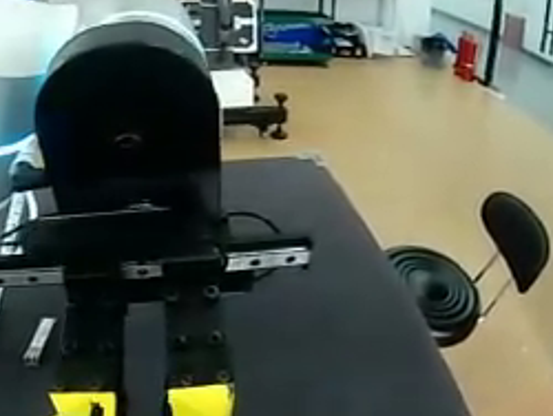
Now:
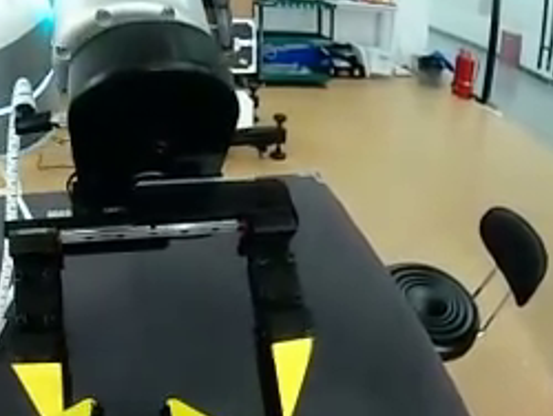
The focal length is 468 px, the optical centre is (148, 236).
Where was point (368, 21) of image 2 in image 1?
[370, 1]
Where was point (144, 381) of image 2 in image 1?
[139, 370]
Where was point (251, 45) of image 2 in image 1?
[251, 24]
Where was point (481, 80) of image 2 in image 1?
[483, 63]
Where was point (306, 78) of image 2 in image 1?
[307, 57]
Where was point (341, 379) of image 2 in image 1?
[340, 369]
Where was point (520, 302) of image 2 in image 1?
[522, 288]
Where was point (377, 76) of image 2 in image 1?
[379, 56]
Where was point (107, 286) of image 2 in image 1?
hidden
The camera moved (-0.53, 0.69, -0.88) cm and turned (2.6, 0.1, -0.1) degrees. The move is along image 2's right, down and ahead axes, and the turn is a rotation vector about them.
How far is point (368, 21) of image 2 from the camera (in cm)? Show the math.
Match in image 1: (370, 1)
Lens distortion: too large to triangulate
Depth by eye ≈ 354.8 cm
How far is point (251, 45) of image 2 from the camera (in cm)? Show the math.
Match in image 1: (251, 24)
Lens distortion: too large to triangulate
Depth by eye ≈ 293.8 cm
